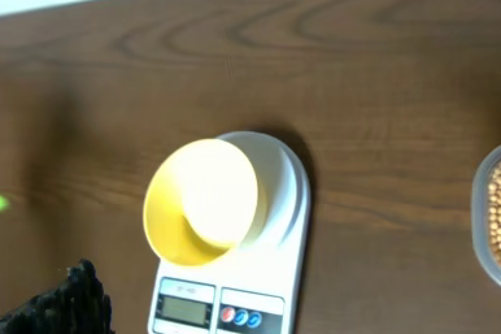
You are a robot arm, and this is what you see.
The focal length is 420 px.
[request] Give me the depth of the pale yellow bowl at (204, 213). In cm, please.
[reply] 42.3 centimeters.
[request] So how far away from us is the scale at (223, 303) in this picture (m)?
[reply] 0.404 meters.
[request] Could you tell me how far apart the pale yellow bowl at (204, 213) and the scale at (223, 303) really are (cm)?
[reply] 8.8 centimeters.
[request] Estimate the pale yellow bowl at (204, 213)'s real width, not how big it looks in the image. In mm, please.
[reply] 114 millimeters.
